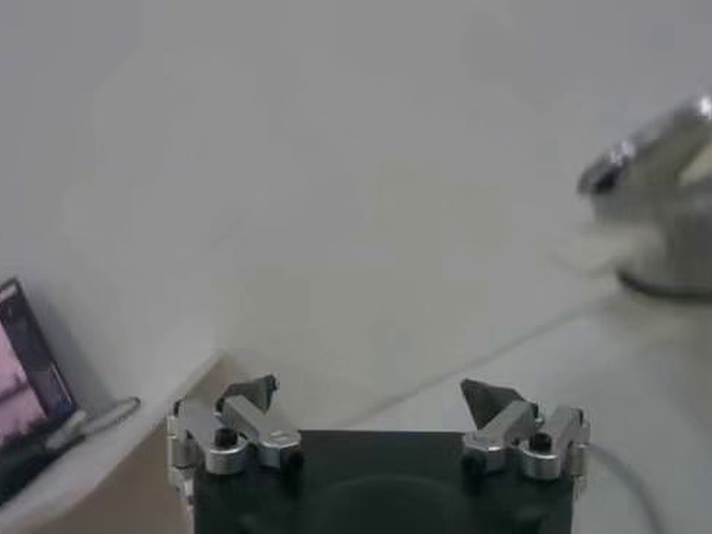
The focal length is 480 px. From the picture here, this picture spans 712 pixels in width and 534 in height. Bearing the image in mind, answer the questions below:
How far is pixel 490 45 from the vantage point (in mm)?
618

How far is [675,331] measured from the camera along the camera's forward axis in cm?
29.6

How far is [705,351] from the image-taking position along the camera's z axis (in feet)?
0.976

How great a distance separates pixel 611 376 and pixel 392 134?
1.314ft

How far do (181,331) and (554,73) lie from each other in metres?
0.650

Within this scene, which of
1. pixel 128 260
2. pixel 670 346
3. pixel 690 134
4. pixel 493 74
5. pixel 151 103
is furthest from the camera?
pixel 128 260

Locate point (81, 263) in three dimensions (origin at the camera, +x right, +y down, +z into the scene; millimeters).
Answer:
(-434, -6, 747)

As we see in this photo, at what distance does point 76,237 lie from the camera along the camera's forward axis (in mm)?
740

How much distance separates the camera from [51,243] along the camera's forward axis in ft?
2.450

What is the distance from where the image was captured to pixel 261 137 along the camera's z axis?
2.227 feet

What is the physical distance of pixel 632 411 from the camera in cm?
44.5

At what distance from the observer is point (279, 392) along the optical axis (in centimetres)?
74.7

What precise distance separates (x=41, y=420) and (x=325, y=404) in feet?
1.474

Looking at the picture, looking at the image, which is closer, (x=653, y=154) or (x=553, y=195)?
(x=653, y=154)

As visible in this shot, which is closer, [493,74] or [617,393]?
[617,393]

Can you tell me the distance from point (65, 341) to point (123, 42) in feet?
1.561

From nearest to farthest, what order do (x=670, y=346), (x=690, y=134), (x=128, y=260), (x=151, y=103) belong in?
(x=670, y=346) < (x=690, y=134) < (x=151, y=103) < (x=128, y=260)

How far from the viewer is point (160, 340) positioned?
0.755m

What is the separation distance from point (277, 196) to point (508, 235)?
331mm

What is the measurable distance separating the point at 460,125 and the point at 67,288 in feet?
2.146

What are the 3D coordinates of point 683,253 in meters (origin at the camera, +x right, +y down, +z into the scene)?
(0.184, -0.008, 0.267)

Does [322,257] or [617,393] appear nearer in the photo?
[617,393]

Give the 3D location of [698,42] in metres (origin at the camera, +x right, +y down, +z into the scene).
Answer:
(0.419, -0.274, 0.582)
